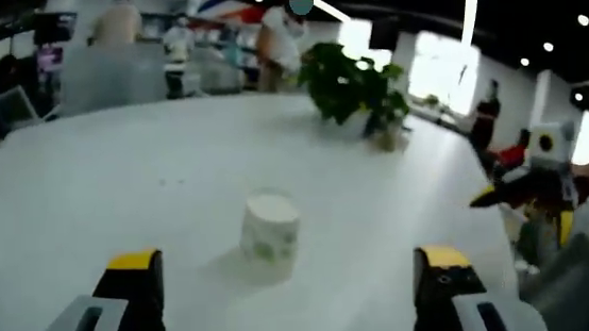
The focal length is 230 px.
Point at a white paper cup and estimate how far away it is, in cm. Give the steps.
Pixel: (272, 217)
Opposite edges: (243, 229), (297, 236)
Apparent size = sqrt((297 - 243)^2 + (236 - 229)^2) = 54 px
Actual size: about 4.9 cm
Depth = focal length * actual size / apparent size = 230 * 4.9 / 54 = 20.9 cm
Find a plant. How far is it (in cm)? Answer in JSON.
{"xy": [342, 89], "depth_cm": 61.9}
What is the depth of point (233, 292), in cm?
19.3
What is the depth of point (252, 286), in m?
0.203
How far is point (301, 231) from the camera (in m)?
0.297
